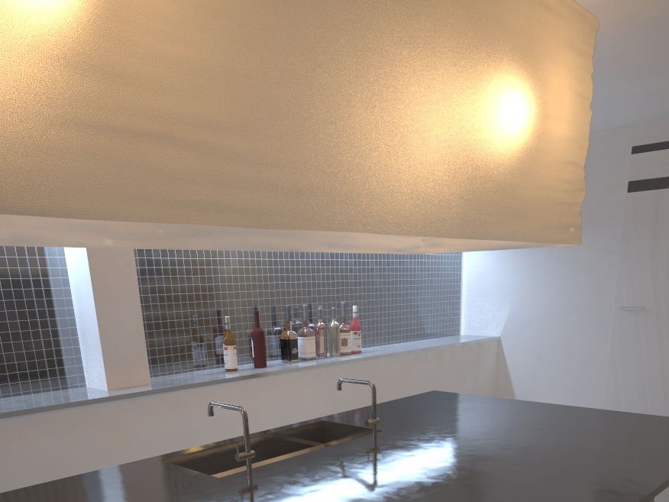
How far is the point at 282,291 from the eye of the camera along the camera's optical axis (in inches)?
93.1

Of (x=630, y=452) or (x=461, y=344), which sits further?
(x=461, y=344)

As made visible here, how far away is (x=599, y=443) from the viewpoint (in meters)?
1.18

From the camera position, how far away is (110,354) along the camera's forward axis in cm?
174

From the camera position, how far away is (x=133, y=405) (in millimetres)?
1675

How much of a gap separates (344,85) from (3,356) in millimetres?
1218

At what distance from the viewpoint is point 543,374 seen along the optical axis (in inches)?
113

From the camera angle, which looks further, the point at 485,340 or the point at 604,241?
the point at 485,340

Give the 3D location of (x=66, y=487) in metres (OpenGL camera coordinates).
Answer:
(-0.45, -0.37, -1.00)

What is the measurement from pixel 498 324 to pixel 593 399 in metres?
0.58

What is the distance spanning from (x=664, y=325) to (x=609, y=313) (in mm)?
228

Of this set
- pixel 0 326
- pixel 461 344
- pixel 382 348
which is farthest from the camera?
pixel 461 344

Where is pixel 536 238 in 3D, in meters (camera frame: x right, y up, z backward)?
(0.40, 0.02, -1.32)

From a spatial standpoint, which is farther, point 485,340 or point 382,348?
point 485,340

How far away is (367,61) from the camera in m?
0.97

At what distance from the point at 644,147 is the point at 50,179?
2501mm

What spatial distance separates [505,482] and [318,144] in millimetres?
560

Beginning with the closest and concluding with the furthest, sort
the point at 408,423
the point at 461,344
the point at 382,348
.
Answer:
the point at 408,423 < the point at 382,348 < the point at 461,344

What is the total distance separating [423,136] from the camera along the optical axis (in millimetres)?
1056

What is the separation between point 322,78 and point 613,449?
80 centimetres

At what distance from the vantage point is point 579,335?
2773 millimetres

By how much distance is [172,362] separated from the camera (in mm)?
2011

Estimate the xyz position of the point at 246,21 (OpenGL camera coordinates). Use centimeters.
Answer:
(-9, 23, -83)
